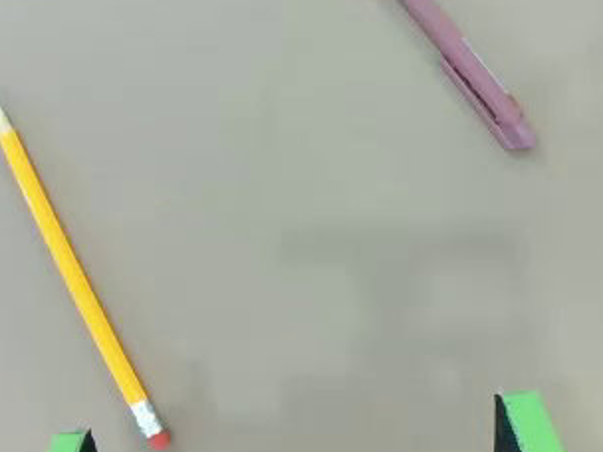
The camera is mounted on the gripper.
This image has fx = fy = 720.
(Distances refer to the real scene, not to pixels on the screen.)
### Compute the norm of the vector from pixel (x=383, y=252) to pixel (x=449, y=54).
7.5 cm

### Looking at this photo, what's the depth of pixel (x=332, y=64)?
25.8 cm

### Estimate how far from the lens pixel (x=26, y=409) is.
26.2 cm

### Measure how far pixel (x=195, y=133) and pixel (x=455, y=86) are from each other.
9.6 cm

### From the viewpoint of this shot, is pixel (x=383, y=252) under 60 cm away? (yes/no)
yes

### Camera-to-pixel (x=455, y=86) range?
25.1 cm

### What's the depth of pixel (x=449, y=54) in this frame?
25.0 cm

